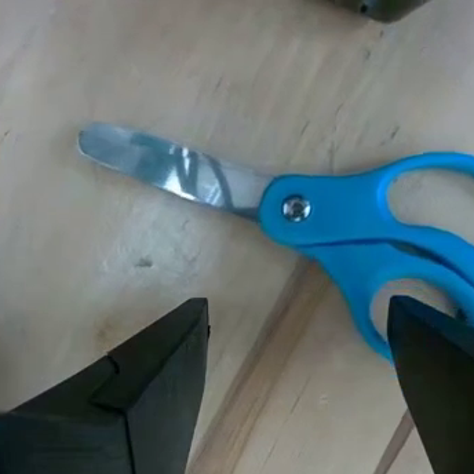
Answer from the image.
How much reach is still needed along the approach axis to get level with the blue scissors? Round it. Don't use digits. one centimetre
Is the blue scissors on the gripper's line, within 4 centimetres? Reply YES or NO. YES
